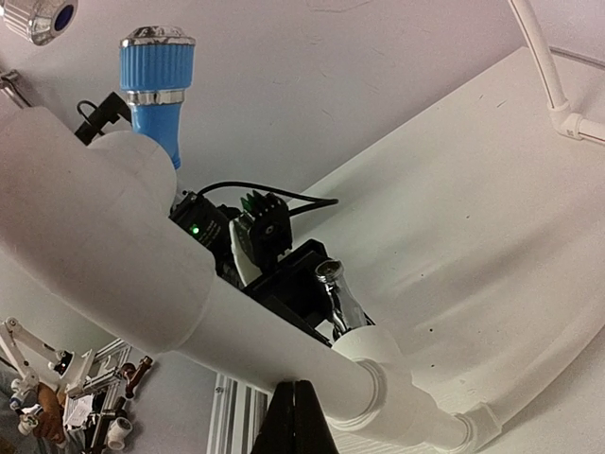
### How far does the camera sit from the spot at column 491, row 403?
Options: 214 mm | 127 mm | 608 mm | 361 mm
214 mm

### Guess how far the spot at column 489, row 404 is from the lens.
Options: 215 mm | 606 mm | 361 mm | 128 mm
215 mm

### Depth estimate for the spot at column 29, row 382, please.
Options: 1566 mm | 372 mm | 3212 mm | 764 mm
764 mm

